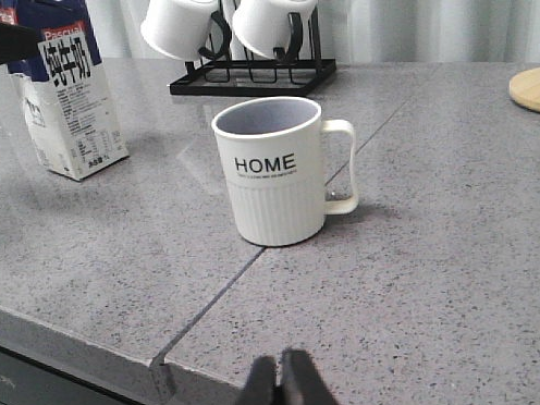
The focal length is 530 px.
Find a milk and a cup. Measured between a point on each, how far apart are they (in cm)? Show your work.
Milk: pixel (68, 103), depth ≈ 54.6 cm
Cup: pixel (271, 175), depth ≈ 38.4 cm
Gap in the image plane ≈ 22.8 cm
Depth gap = 54.6 − 38.4 = 16.2 cm
Straight-line distance = √(gap in the image plane² + depth gap²) = √(22.8² + 16.2²) = 28.0 cm
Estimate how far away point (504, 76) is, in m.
0.675
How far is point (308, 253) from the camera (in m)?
0.415
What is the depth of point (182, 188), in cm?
54.2
